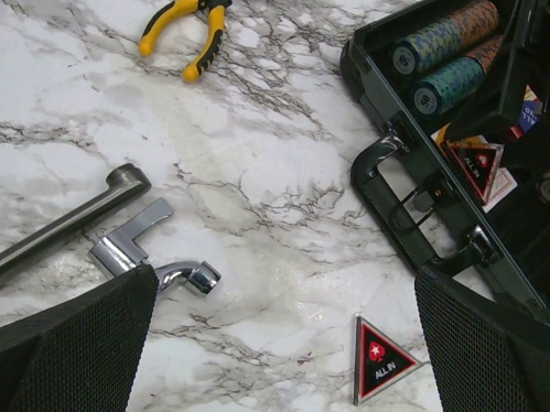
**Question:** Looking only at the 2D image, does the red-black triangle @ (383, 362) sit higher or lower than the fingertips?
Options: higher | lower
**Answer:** lower

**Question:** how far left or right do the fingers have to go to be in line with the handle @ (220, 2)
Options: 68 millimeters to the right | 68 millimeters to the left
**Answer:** 68 millimeters to the left

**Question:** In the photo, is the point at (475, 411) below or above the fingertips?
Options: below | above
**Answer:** below

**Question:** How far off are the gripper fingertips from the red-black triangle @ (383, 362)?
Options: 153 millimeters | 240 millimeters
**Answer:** 240 millimeters

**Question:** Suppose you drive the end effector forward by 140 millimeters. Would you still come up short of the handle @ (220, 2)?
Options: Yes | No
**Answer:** Yes

